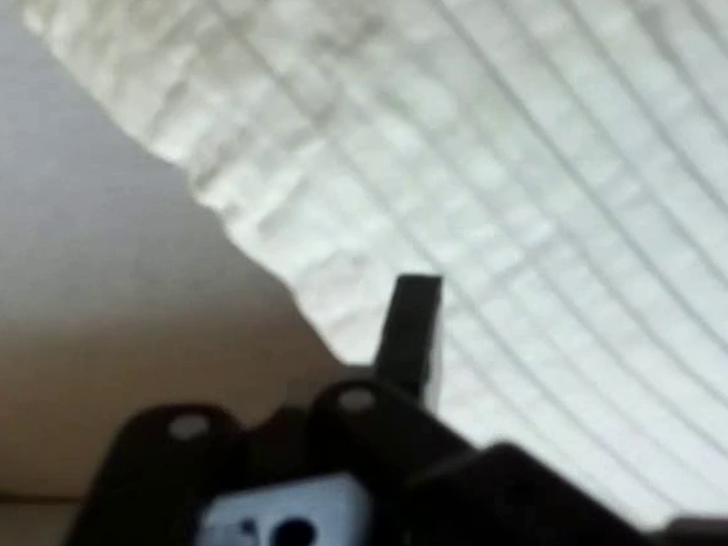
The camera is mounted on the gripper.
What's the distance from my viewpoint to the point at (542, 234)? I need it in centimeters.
28 cm.

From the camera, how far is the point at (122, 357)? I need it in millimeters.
513 mm.

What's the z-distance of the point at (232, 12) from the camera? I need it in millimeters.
277 mm.

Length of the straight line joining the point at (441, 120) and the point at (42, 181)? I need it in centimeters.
28 cm.

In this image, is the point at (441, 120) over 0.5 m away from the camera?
No.

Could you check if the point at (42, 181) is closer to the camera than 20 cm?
No.

